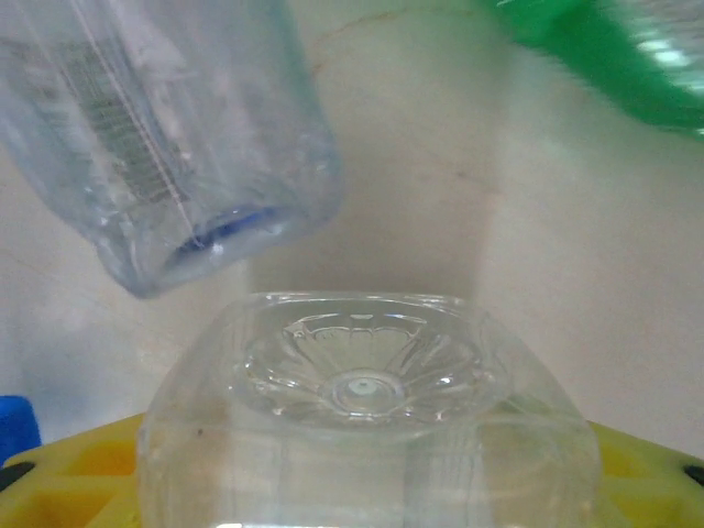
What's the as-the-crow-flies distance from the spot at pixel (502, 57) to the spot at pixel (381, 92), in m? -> About 0.030 metres
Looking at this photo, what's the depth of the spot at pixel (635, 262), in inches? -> About 4.4 inches
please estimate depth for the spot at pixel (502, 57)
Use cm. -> About 10.2 centimetres
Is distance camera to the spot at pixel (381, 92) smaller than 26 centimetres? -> Yes
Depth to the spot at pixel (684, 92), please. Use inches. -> About 2.6 inches
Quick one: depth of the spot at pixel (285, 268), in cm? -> About 11.2 centimetres
